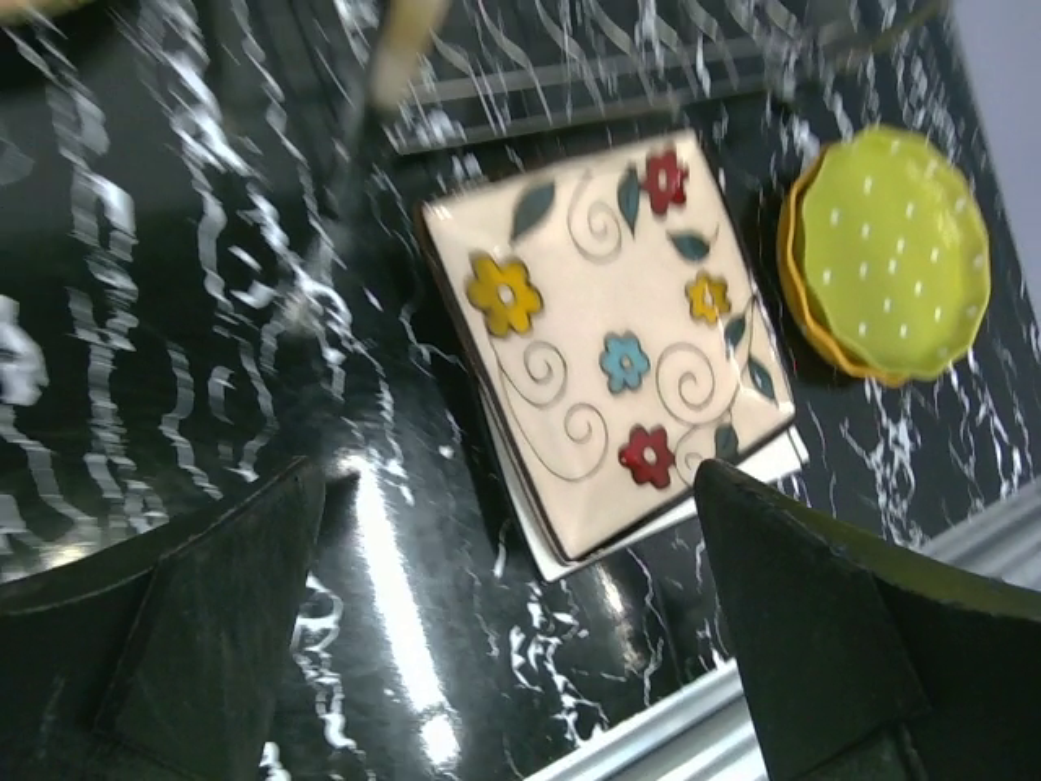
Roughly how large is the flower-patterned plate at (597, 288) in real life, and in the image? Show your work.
Physical size ~ 20.7 cm
Edges: (552, 167), (680, 499)
Apparent size = sqrt((680 - 552)**2 + (499 - 167)**2) = 356 px
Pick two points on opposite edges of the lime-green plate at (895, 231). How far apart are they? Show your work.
Physical size ~ 19.5 cm
Edges: (896, 129), (896, 373)
Apparent size = 373 - 129 = 244 px
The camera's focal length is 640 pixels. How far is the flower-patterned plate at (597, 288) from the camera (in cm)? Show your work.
Distance = focal length * physical size / apparent size = 640 * 20.7 / 356 = 37.2 cm
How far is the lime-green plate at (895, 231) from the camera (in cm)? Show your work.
Distance = focal length * physical size / apparent size = 640 * 19.5 / 244 = 51.1 cm
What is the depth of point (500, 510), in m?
0.375
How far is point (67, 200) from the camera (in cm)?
30.2
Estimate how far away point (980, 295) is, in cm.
51.5
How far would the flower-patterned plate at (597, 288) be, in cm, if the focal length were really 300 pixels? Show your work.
Distance = focal length * physical size / apparent size = 300 * 20.7 / 356 = 17.4 cm
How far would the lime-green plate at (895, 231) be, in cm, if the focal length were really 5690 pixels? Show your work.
Distance = focal length * physical size / apparent size = 5690 * 19.5 / 244 = 454.7 cm
